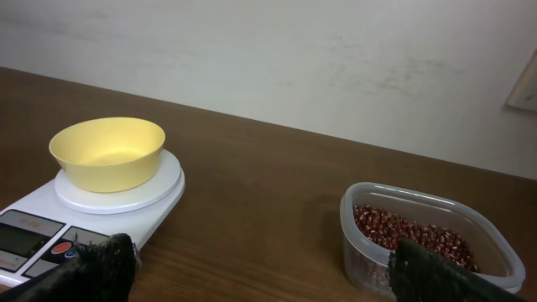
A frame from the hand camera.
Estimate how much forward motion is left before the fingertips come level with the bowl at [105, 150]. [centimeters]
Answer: 25.5 cm
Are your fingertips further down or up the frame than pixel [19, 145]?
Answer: down
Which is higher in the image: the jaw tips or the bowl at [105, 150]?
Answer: the bowl at [105, 150]
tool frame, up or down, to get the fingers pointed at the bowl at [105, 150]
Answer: down
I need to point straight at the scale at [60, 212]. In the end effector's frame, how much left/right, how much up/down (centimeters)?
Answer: left 22.2 cm and down 11.0 cm
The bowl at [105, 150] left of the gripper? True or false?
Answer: true
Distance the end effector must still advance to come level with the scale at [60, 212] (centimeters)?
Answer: 16.3 cm
